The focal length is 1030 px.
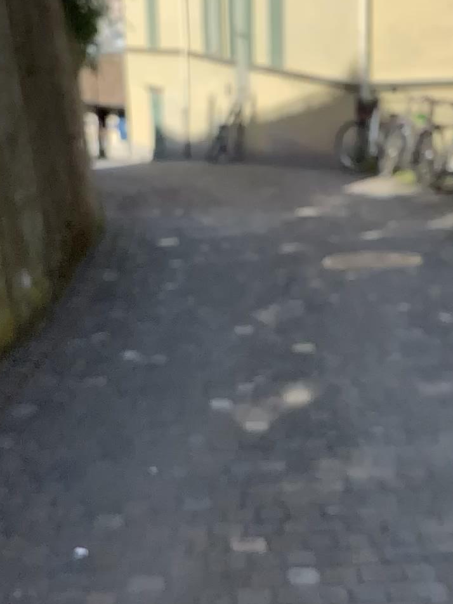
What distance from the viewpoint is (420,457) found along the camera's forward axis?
356cm

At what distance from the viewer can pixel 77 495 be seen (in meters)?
3.43

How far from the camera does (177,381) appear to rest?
4.64 m

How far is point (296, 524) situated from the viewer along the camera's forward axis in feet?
10.2

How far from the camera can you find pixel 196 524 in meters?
3.17

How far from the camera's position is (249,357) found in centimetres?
495
